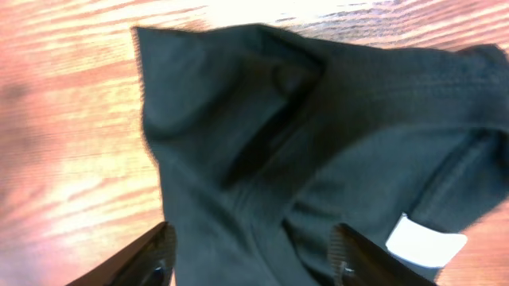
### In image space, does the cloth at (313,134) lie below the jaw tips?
no

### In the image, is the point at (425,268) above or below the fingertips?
below

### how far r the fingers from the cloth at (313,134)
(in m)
0.099 metres

